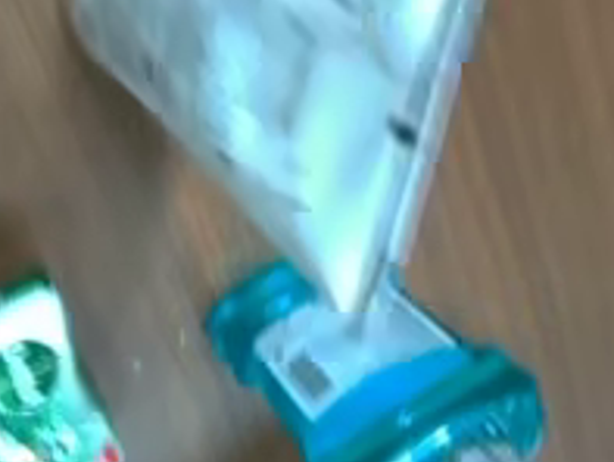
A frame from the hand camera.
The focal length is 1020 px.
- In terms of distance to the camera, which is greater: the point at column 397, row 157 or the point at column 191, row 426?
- the point at column 191, row 426
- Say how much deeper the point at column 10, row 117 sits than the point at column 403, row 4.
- 17.4 cm
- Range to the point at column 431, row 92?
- 18.0 cm
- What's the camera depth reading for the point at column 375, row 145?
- 19.0 cm
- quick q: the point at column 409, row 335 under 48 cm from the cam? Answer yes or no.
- yes
